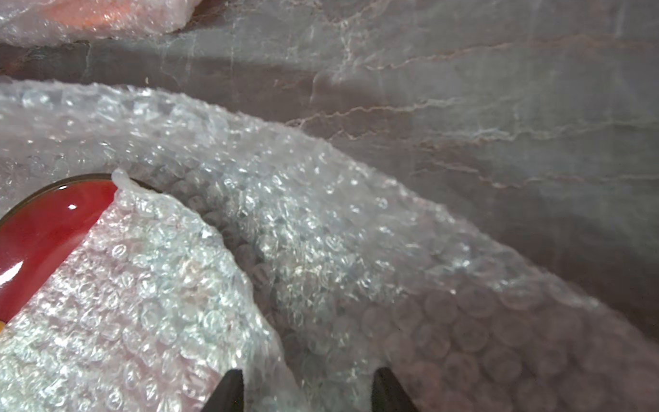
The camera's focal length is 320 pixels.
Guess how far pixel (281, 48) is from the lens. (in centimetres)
Its depth is about 14.3 cm.
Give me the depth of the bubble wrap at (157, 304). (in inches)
Looks like 4.4 in.
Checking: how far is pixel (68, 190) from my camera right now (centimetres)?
Maybe 13.5 cm.
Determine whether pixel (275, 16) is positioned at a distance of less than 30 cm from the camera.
yes
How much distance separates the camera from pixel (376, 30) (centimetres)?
About 13.5 cm.
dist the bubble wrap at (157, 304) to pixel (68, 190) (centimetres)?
I get 7.2 cm.
